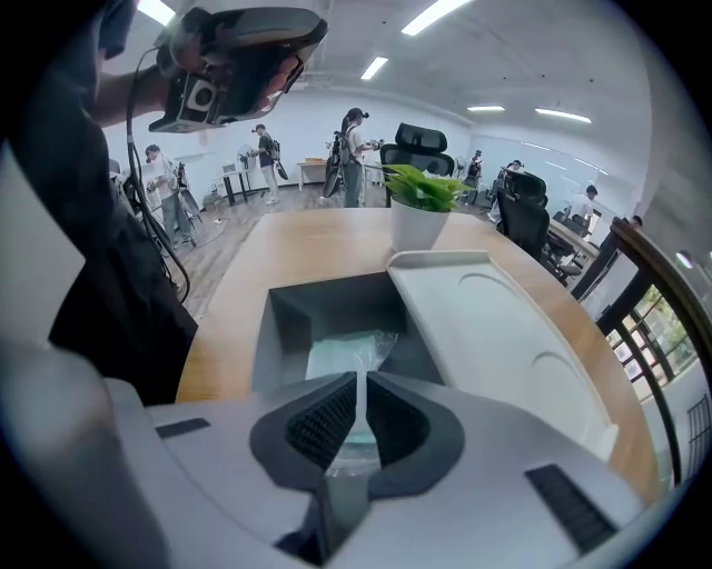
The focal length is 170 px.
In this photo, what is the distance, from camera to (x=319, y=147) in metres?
3.704

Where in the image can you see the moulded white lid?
(494, 332)

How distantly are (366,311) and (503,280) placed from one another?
0.169 m

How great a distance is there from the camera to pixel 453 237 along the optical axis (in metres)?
0.413

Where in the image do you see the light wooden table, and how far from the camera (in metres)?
(240, 273), 0.265 metres

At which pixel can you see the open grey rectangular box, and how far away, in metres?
[276, 332], 0.165 metres

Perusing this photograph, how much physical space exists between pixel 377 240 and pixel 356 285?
0.220 meters

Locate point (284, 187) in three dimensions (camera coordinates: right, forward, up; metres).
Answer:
(-2.179, 4.337, 2.976)

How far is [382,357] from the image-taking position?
6.60 inches

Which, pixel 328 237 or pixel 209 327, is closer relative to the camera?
pixel 209 327

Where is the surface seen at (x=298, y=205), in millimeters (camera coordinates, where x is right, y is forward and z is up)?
(-1170, 3046, 1635)

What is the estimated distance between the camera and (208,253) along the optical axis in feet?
5.636

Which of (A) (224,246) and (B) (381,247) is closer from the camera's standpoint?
(B) (381,247)

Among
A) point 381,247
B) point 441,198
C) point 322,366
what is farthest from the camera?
point 381,247

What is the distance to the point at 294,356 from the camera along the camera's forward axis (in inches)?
6.73

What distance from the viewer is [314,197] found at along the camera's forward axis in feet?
11.311

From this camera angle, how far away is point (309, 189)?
160.02 inches

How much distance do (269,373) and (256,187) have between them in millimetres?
5328

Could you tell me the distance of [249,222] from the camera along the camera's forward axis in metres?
2.393

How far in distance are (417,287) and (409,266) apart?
0.095 feet
